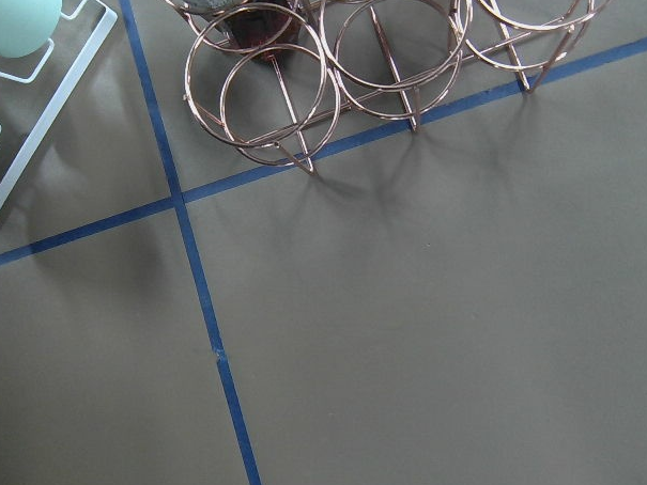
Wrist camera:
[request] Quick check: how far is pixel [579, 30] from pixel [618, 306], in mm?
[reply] Approx. 207 mm.
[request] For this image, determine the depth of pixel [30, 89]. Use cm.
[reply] Approx. 45.0 cm.
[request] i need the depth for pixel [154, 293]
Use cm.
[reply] Approx. 42.6 cm.
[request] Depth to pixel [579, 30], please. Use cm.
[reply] Approx. 36.9 cm.
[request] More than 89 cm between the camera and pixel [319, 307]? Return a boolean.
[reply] False
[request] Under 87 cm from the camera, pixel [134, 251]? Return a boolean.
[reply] True
